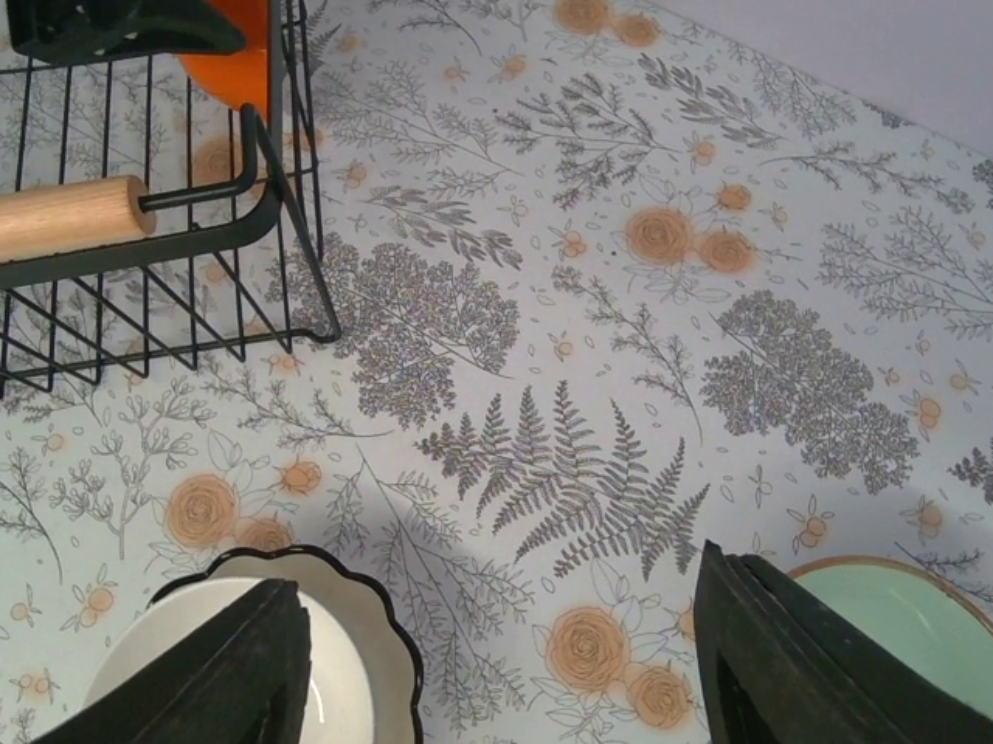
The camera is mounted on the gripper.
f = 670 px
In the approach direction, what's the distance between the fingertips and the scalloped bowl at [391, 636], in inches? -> Estimated 5.6 in.
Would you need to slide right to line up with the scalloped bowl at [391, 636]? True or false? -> False.
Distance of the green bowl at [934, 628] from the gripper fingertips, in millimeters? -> I estimate 266 mm.
